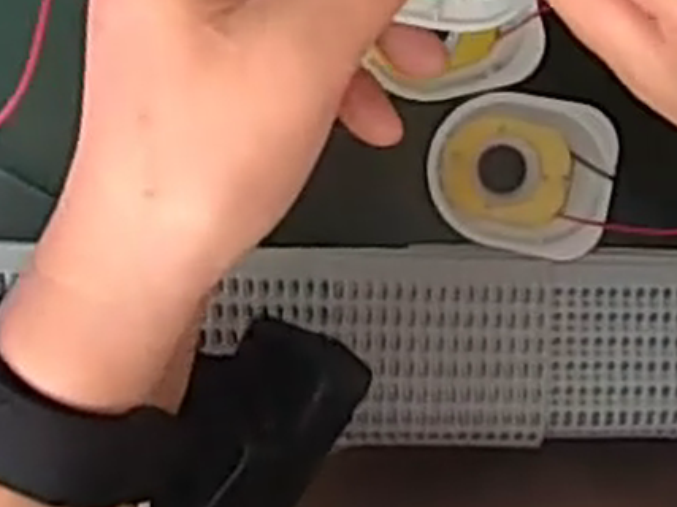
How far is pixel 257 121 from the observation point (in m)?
0.26

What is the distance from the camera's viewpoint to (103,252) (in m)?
0.27

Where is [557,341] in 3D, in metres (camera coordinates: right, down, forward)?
(0.069, 0.028, 0.389)

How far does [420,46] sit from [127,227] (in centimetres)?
8.9

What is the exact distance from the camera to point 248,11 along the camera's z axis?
0.865ft

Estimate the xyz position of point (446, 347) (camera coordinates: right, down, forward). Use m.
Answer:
(0.034, 0.029, 0.390)

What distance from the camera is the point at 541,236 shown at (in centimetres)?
38.2

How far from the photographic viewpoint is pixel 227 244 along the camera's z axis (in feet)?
0.90

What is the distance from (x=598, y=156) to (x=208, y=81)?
160mm

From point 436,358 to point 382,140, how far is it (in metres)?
0.10

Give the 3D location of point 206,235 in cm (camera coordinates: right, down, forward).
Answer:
(-2.7, -0.4, 27.3)

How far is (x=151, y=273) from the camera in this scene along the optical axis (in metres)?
0.27

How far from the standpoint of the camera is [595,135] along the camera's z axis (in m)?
0.38

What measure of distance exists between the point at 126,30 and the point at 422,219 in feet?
0.47

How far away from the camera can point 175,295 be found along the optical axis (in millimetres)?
277

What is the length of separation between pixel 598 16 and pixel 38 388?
0.15 meters

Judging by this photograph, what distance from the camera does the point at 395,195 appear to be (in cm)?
38.4
